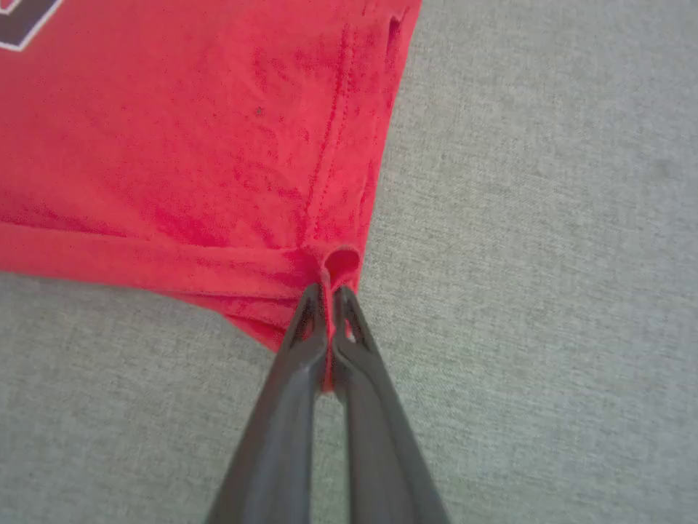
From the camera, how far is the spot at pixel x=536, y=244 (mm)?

Roughly 134 mm.

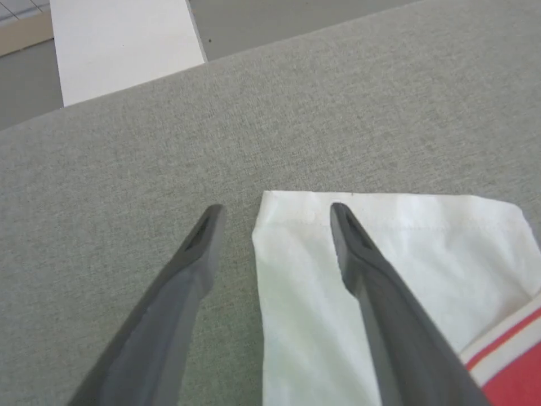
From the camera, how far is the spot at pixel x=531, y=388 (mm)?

Roughly 127 mm.

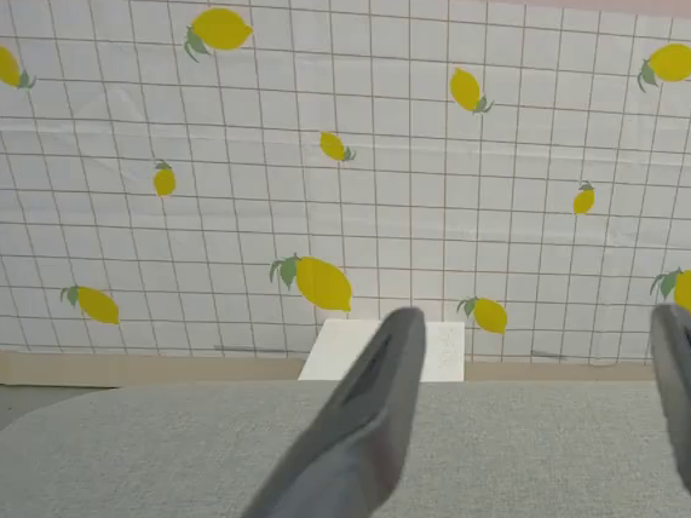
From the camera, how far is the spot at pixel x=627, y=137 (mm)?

Roughly 789 mm.

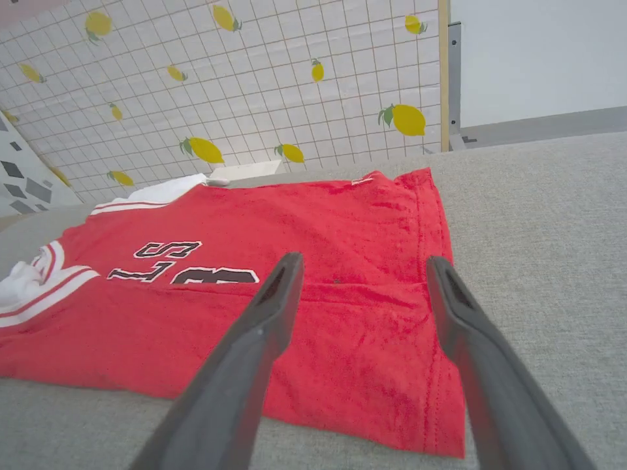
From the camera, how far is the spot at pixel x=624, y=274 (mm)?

Roughly 178 mm.

